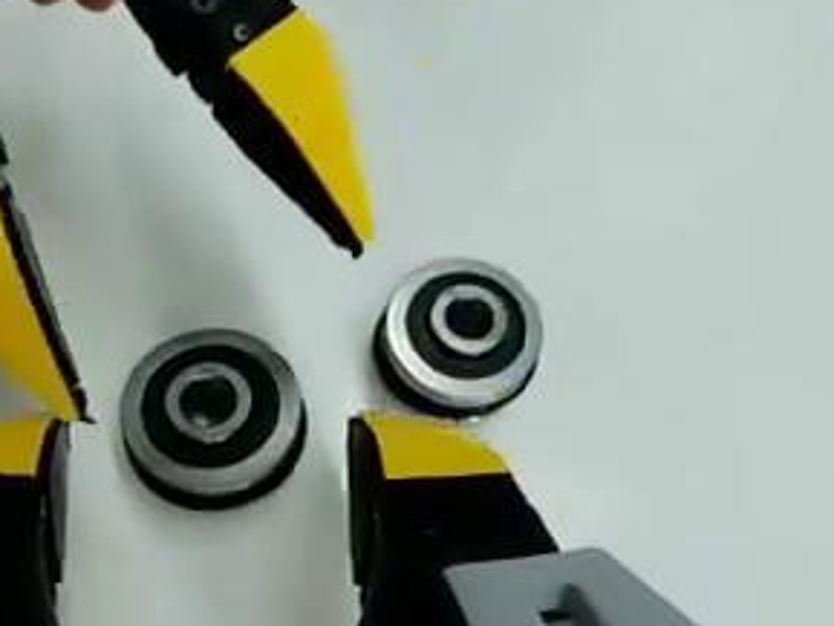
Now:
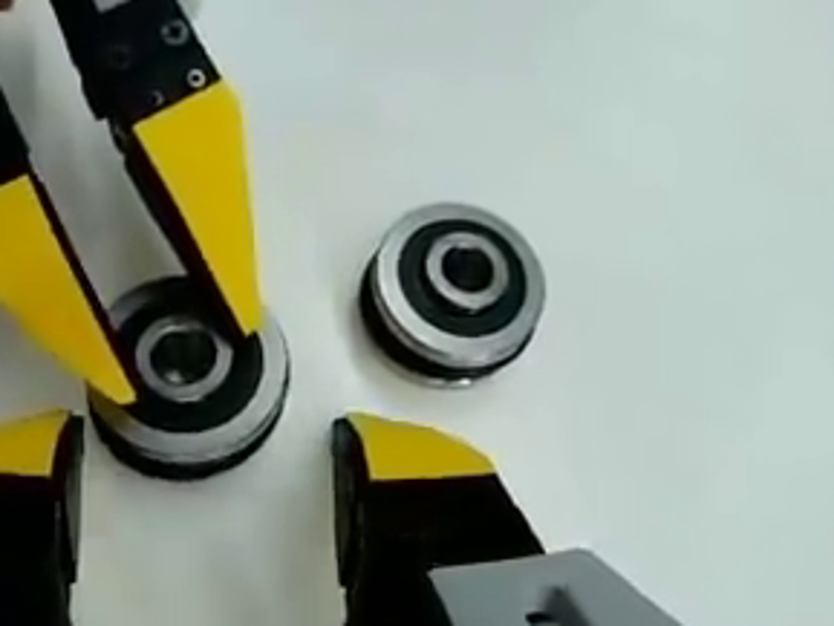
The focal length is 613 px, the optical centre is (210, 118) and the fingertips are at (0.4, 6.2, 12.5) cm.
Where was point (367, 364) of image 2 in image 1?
[380, 405]
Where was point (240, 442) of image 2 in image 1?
[261, 475]
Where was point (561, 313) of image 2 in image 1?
[561, 350]
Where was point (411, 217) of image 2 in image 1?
[417, 272]
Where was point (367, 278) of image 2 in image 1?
[378, 330]
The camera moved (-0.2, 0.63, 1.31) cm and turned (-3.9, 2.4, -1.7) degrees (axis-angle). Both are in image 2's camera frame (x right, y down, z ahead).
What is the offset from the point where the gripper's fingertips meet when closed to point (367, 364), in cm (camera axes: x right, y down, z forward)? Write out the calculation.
Same point in image 1: (380, 405)
Lens distortion: too large to triangulate
Estimated depth ≈ 13.2 cm
Right of the camera ≈ 3.7 cm
Down from the camera ≈ 5.8 cm
Offset = (right, down, depth) - fingertips = (3.7, 5.8, 13.2) - (0.4, 6.2, 12.5) = (3.3, -0.4, 0.7) cm
Would the fingertips close on that exact spot? maybe
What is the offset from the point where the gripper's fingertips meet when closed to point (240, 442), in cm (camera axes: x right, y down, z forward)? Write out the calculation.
Same point in image 1: (261, 475)
Lens distortion: too large to triangulate
Estimated depth ≈ 10.5 cm
Right of the camera ≈ 0.6 cm
Down from the camera ≈ 6.1 cm
Offset = (right, down, depth) - fingertips = (0.6, 6.1, 10.5) - (0.4, 6.2, 12.5) = (0.2, -0.1, -2.0) cm
Would the fingertips close on that exact spot? yes
